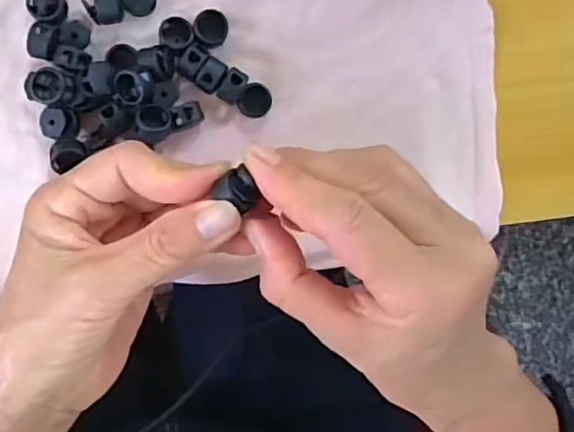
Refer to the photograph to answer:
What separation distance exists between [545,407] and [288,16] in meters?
0.23

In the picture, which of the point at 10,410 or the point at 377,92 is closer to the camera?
the point at 10,410

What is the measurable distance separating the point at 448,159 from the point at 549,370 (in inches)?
29.03

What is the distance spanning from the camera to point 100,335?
0.23 metres

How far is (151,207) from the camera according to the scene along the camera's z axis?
0.25 metres

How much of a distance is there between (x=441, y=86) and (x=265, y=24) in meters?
0.10

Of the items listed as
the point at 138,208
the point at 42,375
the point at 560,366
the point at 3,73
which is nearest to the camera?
the point at 42,375

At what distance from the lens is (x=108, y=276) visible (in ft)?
0.70

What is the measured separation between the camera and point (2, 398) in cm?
22.2

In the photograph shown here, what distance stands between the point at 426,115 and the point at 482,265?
133 mm

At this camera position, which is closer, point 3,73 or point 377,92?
point 3,73

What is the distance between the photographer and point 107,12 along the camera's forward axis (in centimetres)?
27.4

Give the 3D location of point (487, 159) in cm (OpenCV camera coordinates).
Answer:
(11.0, -3.1, 31.7)

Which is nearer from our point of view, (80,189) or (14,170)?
(80,189)

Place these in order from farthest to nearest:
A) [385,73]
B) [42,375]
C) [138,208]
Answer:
[385,73]
[138,208]
[42,375]

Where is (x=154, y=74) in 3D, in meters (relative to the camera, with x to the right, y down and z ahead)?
(-0.063, -0.067, 0.275)

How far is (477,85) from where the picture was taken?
0.31 metres

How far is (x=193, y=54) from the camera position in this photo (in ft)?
0.91

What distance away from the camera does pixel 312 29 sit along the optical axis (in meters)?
0.30

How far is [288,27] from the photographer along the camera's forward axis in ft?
0.98

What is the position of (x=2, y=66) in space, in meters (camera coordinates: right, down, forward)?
(-0.139, -0.073, 0.282)

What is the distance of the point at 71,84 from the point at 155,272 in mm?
111

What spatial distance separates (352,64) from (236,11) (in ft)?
0.22
